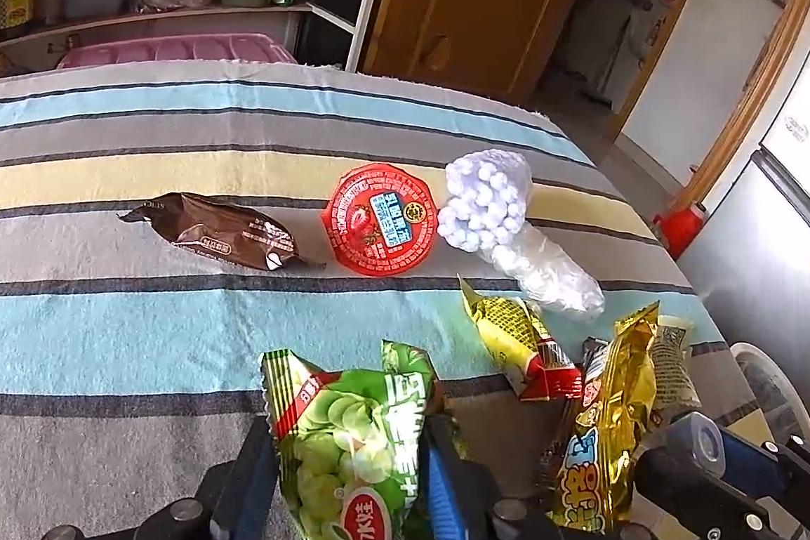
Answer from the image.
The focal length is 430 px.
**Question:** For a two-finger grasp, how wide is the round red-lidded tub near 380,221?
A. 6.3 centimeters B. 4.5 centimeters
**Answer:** B. 4.5 centimeters

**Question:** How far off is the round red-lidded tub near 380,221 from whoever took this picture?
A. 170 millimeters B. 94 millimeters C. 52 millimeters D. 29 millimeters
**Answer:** A. 170 millimeters

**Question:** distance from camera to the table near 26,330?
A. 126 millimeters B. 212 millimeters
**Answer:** A. 126 millimeters

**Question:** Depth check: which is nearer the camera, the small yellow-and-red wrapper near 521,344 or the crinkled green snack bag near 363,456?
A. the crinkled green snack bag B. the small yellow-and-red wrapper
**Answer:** A. the crinkled green snack bag

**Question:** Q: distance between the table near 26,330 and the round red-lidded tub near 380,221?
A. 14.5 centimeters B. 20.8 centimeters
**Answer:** A. 14.5 centimeters

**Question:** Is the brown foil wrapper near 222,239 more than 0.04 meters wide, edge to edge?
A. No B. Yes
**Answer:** A. No

